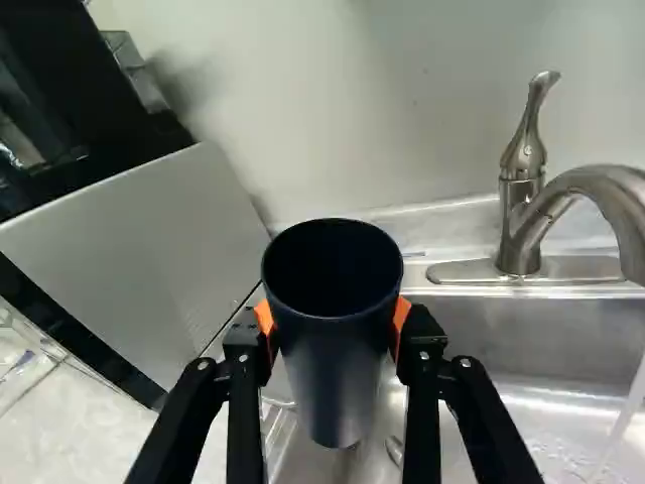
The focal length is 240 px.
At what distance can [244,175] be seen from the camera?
0.583 m

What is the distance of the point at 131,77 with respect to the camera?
396 millimetres

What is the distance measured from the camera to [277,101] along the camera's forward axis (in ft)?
1.494

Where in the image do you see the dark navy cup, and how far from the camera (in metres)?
(333, 388), 0.137 metres

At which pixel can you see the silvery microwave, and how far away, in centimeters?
(152, 263), 35.8 centimeters

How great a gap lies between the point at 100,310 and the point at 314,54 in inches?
19.00

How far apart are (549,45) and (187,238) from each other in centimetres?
58.2

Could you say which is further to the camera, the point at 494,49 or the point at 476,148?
the point at 476,148

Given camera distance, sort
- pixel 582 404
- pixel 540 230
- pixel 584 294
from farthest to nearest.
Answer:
1. pixel 582 404
2. pixel 584 294
3. pixel 540 230

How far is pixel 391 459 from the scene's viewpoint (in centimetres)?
39.2

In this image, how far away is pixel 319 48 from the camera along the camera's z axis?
384mm

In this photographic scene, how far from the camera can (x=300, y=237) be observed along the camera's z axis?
0.167 meters

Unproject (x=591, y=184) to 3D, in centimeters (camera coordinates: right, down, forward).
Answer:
(19.0, -4.8, 17.2)

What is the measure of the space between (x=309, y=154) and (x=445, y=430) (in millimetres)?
564

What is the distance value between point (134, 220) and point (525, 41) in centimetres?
57.6

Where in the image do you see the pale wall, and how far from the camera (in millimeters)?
[302,101], 440 millimeters

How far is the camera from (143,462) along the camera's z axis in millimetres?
80

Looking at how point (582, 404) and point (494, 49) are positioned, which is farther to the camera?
point (582, 404)

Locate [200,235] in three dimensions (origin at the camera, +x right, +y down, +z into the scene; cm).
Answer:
(-23.1, -2.6, 42.5)

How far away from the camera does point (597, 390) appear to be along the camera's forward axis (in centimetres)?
35.9
